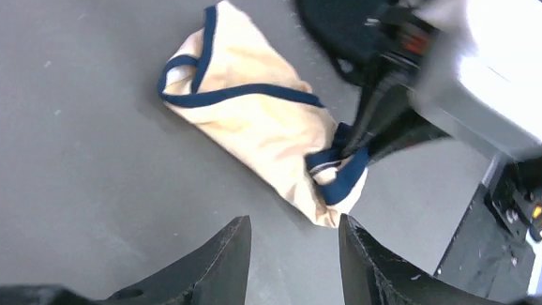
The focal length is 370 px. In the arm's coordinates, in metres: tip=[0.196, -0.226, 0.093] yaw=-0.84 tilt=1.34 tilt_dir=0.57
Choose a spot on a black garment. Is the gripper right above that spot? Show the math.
Black garment: at (342, 8)
Spot straight below the gripper: (214, 259)
Gap right in the picture ~ 0.092 m
Gap up in the picture ~ 0.237 m
Picture right, in the arm's axes = (cos(yaw), sin(yaw)) = (cos(-0.84), sin(-0.84)) = (0.667, -0.745)
Picture up, in the arm's axes = (-sin(yaw), cos(yaw)) = (0.745, 0.667)
Move = gap right * picture right + gap up * picture up = 0.092 * (0.667, -0.745) + 0.237 * (0.745, 0.667) = (0.238, 0.090) m
Goal = tip + move = (0.196, -0.226) + (0.238, 0.090) = (0.434, -0.136) m
Distance to move = sqrt(0.238**2 + 0.090**2) = 0.254 m
Lined up (within 0.02 m)? 0.254 >= 0.02, so no
